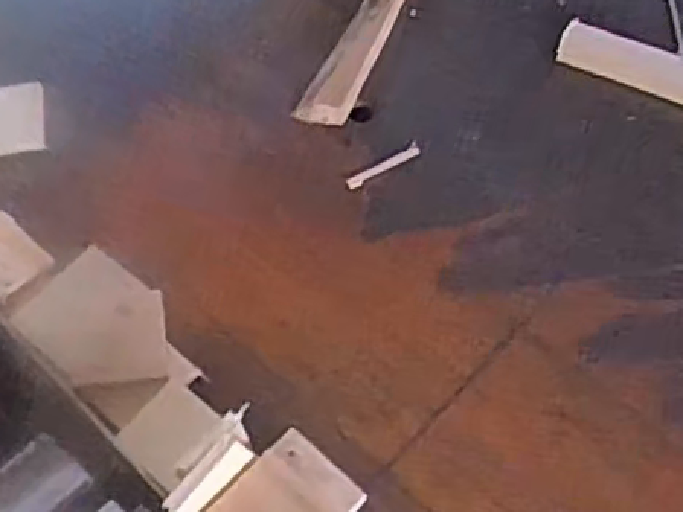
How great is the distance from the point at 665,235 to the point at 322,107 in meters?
0.227

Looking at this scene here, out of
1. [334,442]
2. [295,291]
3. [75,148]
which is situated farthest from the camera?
[75,148]

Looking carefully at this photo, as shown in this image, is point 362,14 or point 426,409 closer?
point 426,409

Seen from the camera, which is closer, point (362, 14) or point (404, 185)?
point (404, 185)

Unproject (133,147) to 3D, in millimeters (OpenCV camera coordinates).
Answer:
(-135, -71, 607)

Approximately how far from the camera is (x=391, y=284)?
1.760 feet

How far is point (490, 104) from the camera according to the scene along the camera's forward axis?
0.619 m

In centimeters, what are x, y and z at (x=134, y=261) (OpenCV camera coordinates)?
(-12.1, 0.3, 55.0)

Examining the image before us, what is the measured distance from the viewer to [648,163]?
597 mm

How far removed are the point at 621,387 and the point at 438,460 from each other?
11.1cm

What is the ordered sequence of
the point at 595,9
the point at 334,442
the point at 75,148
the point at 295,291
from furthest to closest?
the point at 595,9
the point at 75,148
the point at 295,291
the point at 334,442

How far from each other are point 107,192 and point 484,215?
23.3 cm

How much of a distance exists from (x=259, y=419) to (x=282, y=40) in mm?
292

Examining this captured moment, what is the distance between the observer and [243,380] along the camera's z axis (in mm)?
504

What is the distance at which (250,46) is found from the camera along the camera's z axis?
65.6 centimetres

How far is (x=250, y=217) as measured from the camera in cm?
56.8

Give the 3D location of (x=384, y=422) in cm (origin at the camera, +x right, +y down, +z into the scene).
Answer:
(2.3, 8.7, 49.0)

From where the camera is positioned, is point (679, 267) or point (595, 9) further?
point (595, 9)

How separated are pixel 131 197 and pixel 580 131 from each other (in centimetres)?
28.8

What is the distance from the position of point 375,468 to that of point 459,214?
0.557ft

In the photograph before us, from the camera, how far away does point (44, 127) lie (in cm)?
61.8

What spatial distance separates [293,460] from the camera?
459 mm

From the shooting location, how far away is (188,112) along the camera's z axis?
24.45 inches
